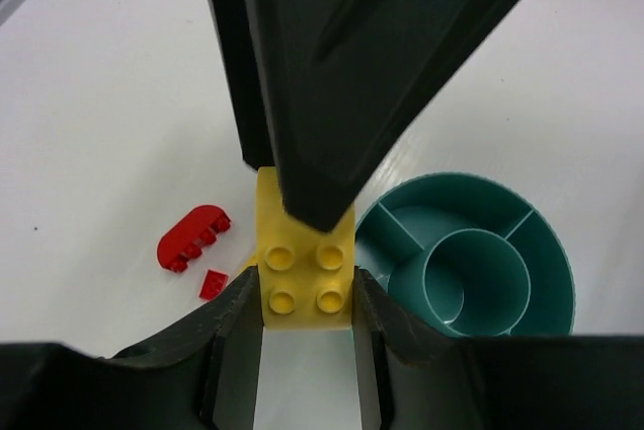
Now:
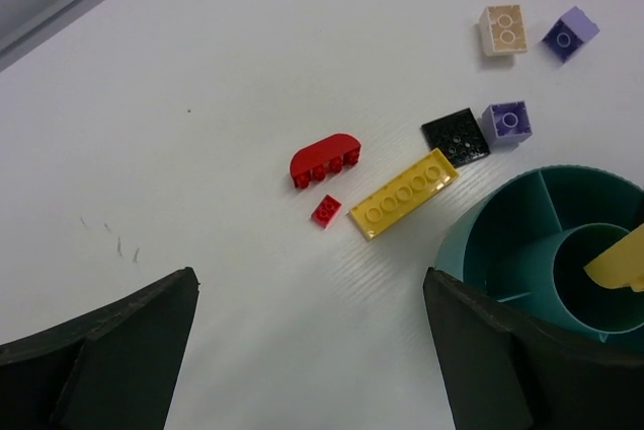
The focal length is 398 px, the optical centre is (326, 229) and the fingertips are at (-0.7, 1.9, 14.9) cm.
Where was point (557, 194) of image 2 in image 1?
[409, 215]
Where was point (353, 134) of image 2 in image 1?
[212, 202]
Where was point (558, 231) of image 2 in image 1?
[422, 250]
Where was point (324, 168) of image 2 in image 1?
[196, 245]
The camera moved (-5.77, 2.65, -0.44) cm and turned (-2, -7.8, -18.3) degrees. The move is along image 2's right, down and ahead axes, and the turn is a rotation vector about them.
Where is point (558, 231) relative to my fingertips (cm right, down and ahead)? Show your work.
Match in image 1: (422, 250)
Lens distortion: small
With the camera's turn undone = (422, 250) rotated by (2, 7.8, 18.3) degrees = (470, 276)
Parallax in x = 470 − 558 = -88 px
Pixels from centre = 470 − 326 = 144 px
Depth = (focal length × move right − pixels from centre × move ahead) / parallax = (398 × (-5.77) − 144 × (-0.44)) / (-88) = (-2296.46 − (-63.36)) / (-88) = -2233.1 / (-88) = 25.4 cm
Right of the camera = (x − centre x) × depth / focal length = (558 − 326) × 25.4 / 398 = 14.8 cm
Down from the camera = (y − centre y) × depth / focal length = (231 − 229) × 25.4 / 398 = 0.1 cm
Offset = (right, down, depth) − fingertips = (14.8, 0.1, 25.4) − (-0.7, 1.9, 14.9) = (15.5, -1.8, 10.5) cm
Between the fingers? no
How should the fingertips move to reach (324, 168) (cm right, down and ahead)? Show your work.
Match in image 1: (196, 245)
Lens distortion: small
With the camera's turn undone = (196, 245) rotated by (2, 7.8, 18.3) degrees = (256, 199)
Parallax in x = 256 − 324 = -68 px
Pixels from centre = 256 − 326 = -70 px
Depth = (focal length × move right − pixels from centre × move ahead) / parallax = (398 × (-5.77) − (-70) × (-0.44)) / (-68) = (-2296.46 − 30.8) / (-68) = -2327.26 / (-68) = 34.2 cm
Right of the camera = (x − centre x) × depth / focal length = (324 − 326) × 34.2 / 398 = -0.2 cm
Down from the camera = (y − centre y) × depth / focal length = (168 − 229) × 34.2 / 398 = -5.2 cm
Offset = (right, down, depth) − fingertips = (-0.2, -5.2, 34.2) − (-0.7, 1.9, 14.9) = (0.5, -7.1, 19.3) cm
Between the fingers? no
